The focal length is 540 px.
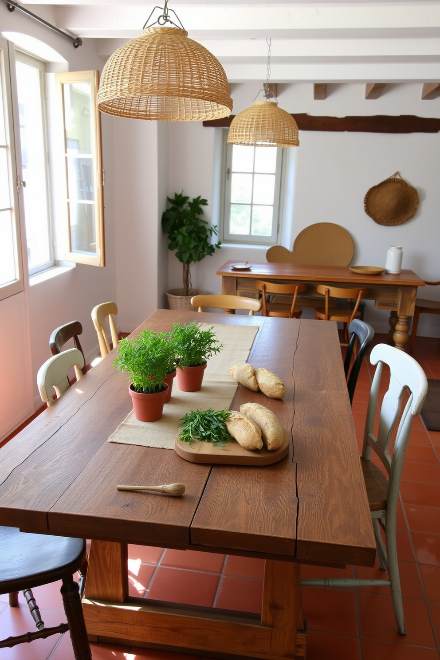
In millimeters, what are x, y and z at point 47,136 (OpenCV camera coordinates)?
(-1335, -1497, 4199)

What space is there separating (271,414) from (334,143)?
192 inches

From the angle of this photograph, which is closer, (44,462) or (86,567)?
(44,462)

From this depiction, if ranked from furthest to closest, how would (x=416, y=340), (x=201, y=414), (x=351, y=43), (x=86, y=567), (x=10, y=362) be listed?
(x=416, y=340) > (x=351, y=43) > (x=10, y=362) > (x=86, y=567) > (x=201, y=414)

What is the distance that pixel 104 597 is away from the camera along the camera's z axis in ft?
6.27

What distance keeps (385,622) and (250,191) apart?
514 centimetres

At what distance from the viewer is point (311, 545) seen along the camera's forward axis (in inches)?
50.5

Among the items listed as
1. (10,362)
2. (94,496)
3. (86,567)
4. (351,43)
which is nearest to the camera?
(94,496)

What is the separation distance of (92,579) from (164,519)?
772 mm

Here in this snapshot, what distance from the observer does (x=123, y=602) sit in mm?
1893

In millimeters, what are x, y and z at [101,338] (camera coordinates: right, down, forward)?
(-640, 47, 2932)

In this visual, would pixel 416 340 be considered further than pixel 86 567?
Yes

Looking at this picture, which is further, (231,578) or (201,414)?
(231,578)

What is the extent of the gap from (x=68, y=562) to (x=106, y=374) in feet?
2.87

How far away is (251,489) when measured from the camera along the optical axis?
1474 mm

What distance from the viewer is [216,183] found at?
20.7ft

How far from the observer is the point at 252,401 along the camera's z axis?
2055mm

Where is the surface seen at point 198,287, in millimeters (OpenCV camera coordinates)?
(-264, -510, 6520)

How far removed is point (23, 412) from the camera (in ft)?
12.2

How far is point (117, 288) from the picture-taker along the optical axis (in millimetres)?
5840

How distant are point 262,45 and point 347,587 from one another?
4147 millimetres

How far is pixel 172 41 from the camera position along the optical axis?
1.75 metres

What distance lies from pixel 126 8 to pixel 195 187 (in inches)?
99.3
